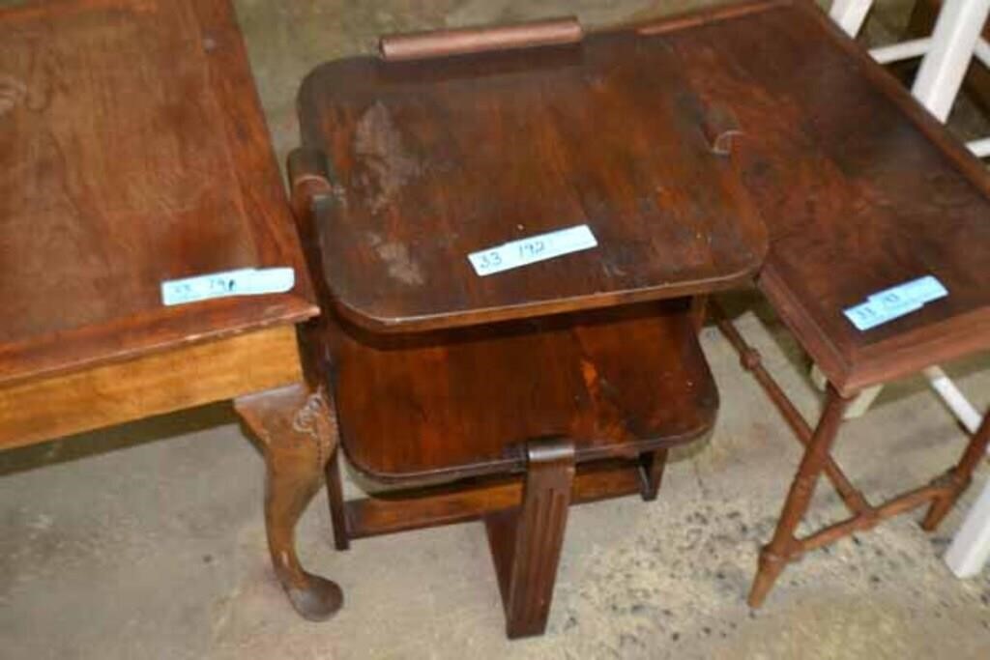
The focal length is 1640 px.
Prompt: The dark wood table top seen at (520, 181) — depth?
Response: 164.3 centimeters

